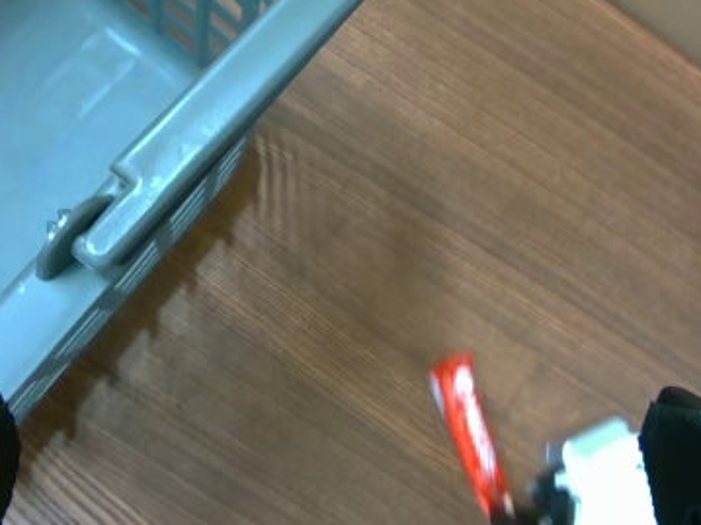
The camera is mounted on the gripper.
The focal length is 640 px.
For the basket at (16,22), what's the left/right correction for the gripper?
20.4 cm left.
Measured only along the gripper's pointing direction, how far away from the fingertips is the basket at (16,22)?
Around 34.2 cm.
